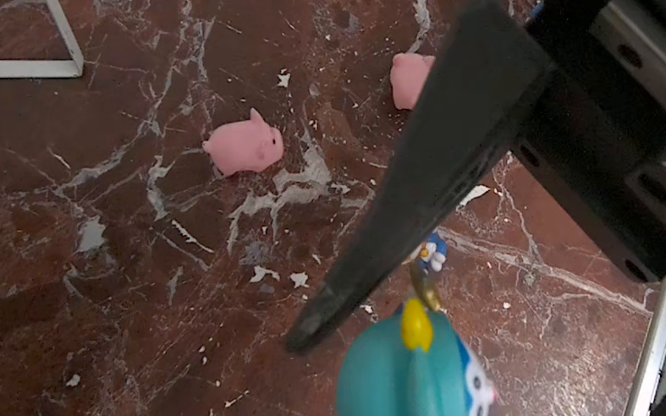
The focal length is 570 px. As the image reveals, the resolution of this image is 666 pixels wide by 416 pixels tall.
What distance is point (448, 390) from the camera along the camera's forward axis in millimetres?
93

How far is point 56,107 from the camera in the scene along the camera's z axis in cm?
40.8

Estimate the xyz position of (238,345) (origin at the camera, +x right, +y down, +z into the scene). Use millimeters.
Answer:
(-51, 74, 356)

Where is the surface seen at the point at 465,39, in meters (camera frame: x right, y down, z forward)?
(0.025, -0.030, 0.103)

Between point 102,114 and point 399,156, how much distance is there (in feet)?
1.125

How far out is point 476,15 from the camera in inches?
3.98

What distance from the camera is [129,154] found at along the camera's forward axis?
39.8 cm

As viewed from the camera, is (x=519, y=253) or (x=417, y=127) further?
(x=519, y=253)

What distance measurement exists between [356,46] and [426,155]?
0.357 m

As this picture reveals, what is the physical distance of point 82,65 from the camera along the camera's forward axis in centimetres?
42.2

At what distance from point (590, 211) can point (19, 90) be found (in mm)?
388

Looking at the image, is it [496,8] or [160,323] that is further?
[160,323]

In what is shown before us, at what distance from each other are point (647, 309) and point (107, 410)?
0.344 meters

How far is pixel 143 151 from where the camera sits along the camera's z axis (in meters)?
0.400

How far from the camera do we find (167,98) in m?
0.417

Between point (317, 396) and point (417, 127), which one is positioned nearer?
point (417, 127)

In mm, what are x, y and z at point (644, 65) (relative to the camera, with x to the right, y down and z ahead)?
(62, -27, 103)

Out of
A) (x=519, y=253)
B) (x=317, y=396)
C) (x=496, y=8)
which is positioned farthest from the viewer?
(x=519, y=253)

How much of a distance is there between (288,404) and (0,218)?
19.9 cm

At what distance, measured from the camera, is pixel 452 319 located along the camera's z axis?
368mm

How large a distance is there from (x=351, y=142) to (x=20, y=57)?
22.7 centimetres

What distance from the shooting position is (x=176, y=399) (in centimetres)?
34.3

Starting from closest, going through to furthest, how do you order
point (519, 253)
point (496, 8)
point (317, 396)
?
point (496, 8) < point (317, 396) < point (519, 253)
